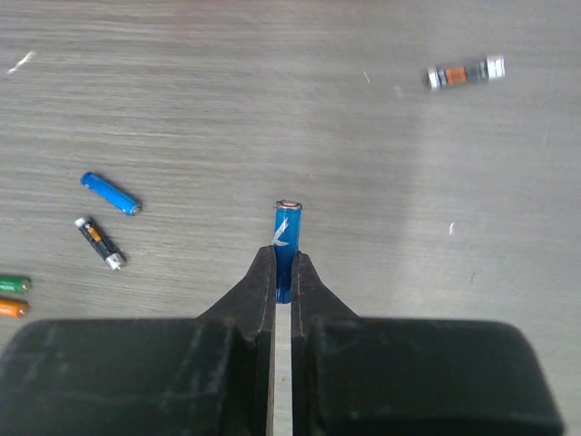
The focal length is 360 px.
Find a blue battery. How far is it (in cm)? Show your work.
Location: (289, 211)
Edges: (281, 303), (289, 200)
Size in the image = √((289 - 281)² + (303 - 200)²) = 103 px
True size ≈ 4.0 cm
Distance from the camera = focal length · true size / size in the image = 360 · 4.0 / 103 = 14.0 cm
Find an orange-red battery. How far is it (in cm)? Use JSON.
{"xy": [11, 308], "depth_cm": 24.7}
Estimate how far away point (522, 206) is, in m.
0.216
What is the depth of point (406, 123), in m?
0.220
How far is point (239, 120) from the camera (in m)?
0.231
